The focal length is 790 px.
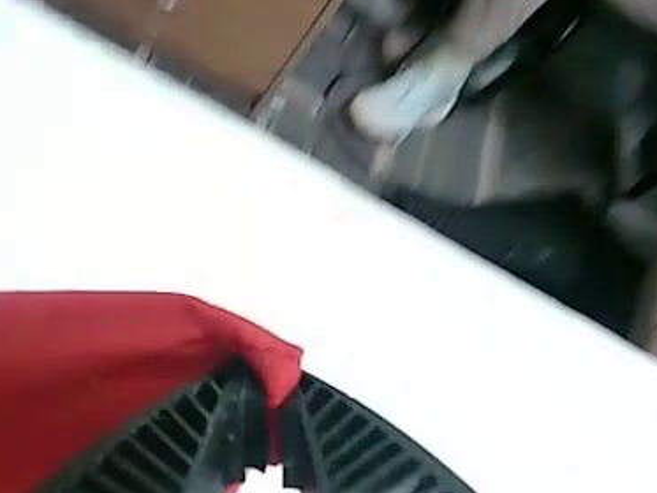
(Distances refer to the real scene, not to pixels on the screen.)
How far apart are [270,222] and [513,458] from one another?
17.8cm

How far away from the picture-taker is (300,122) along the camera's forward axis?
4.753 feet

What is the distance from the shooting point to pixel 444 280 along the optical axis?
452mm

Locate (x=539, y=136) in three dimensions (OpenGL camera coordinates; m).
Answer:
(0.471, 0.245, -1.791)

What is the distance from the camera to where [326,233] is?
0.427 metres

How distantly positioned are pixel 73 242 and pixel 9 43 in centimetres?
10.8

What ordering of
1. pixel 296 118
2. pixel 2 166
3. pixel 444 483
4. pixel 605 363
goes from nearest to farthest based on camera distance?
pixel 444 483
pixel 2 166
pixel 605 363
pixel 296 118

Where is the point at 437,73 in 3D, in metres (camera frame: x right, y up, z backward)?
(0.211, 0.335, -1.551)

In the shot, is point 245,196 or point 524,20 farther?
point 524,20

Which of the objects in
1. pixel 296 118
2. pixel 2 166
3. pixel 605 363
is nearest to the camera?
pixel 2 166

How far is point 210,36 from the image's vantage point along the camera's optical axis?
1.294 meters

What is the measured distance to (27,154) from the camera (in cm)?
36.3

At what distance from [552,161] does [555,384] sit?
138.9 cm

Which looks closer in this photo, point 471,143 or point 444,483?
point 444,483

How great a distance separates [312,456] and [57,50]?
0.340 meters

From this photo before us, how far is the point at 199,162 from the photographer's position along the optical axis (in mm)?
408

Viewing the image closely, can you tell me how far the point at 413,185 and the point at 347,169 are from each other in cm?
14.3

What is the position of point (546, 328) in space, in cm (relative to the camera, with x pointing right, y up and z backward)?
(13.0, -4.9, -47.4)

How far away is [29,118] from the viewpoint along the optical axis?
371mm

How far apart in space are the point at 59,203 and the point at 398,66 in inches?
51.72

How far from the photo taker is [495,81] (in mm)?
1775

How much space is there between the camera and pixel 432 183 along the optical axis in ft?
5.081
